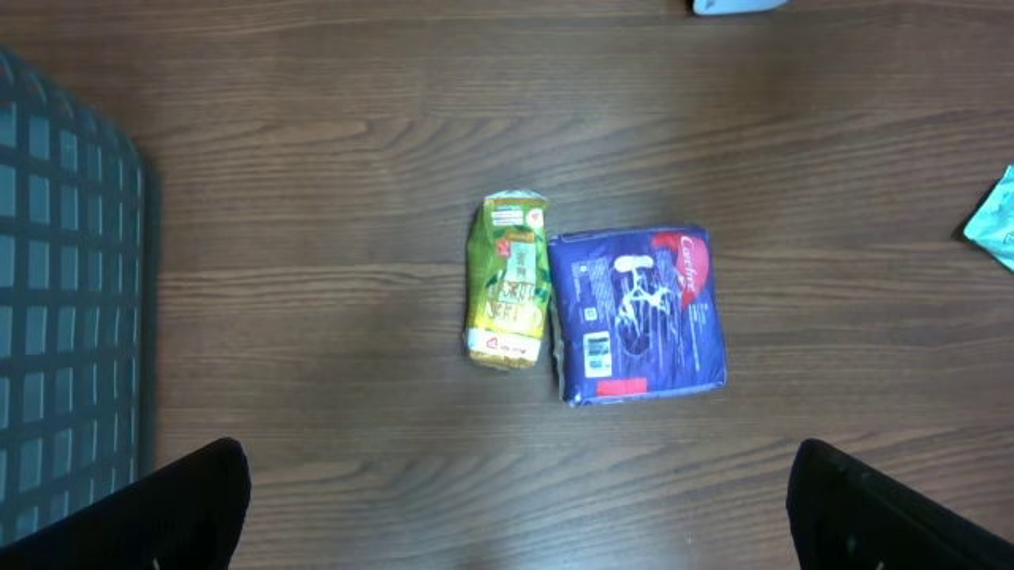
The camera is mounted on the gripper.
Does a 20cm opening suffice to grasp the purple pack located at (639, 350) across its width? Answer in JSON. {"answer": true}
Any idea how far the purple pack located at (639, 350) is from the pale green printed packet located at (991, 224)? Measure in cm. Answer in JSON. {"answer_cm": 35.6}
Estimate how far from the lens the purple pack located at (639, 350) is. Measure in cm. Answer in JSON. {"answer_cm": 37.7}
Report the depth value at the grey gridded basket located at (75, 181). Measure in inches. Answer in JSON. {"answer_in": 12.7}
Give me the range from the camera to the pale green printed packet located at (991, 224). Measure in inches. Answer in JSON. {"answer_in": 17.8}
